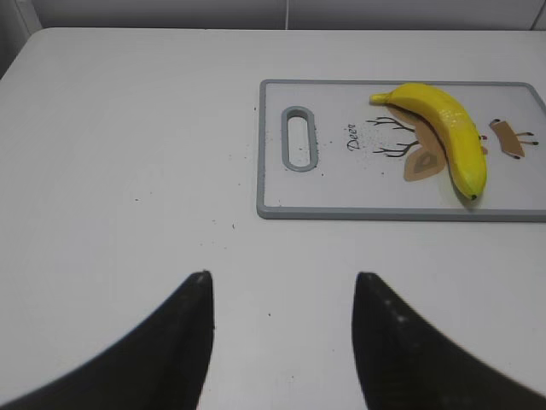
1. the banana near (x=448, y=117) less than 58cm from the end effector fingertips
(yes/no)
Yes
